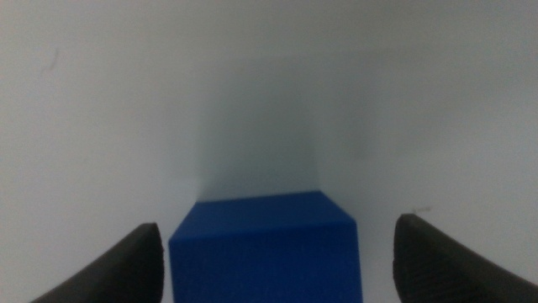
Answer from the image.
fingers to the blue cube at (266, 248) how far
16 millimeters

